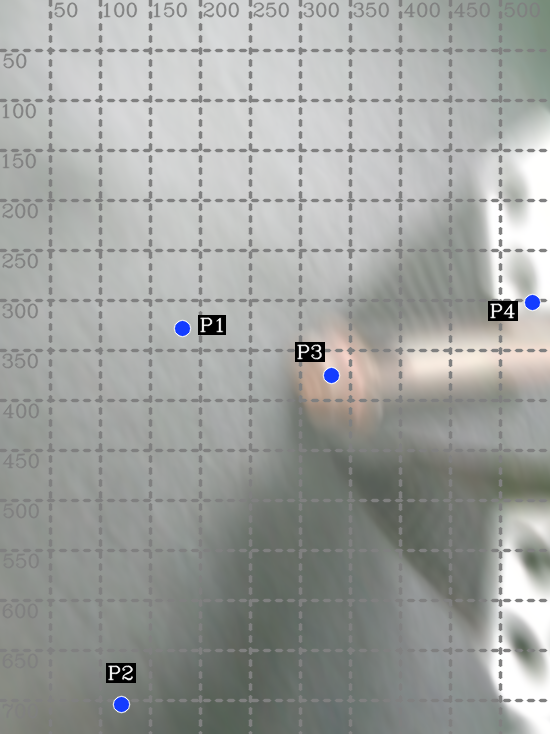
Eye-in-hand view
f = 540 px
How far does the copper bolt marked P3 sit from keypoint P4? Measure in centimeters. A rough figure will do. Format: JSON {"estimate_cm": 5}
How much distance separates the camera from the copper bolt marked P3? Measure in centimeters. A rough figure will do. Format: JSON {"estimate_cm": 11}
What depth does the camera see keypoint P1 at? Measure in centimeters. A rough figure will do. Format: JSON {"estimate_cm": 12}
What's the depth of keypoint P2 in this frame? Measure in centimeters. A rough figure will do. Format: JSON {"estimate_cm": 11}
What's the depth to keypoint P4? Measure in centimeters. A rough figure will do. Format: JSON {"estimate_cm": 7}
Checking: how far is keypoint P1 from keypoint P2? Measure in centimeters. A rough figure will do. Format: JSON {"estimate_cm": 8}
